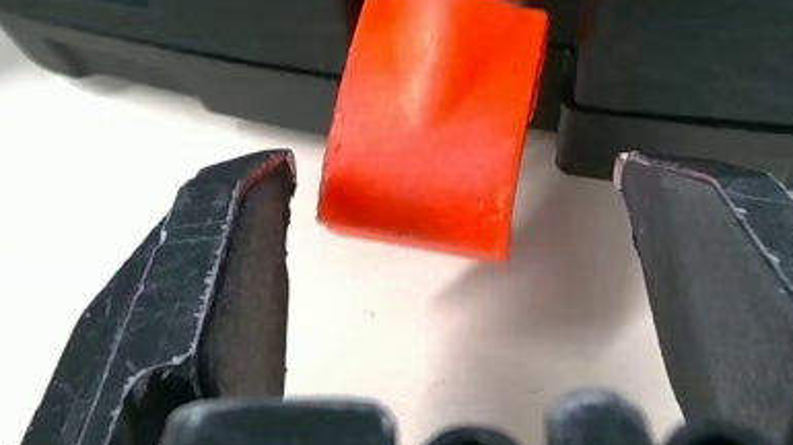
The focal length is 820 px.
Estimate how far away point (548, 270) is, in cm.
14.8
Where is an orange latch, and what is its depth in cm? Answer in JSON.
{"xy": [435, 116], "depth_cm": 11.8}
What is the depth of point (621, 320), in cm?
14.2
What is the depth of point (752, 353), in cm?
7.3
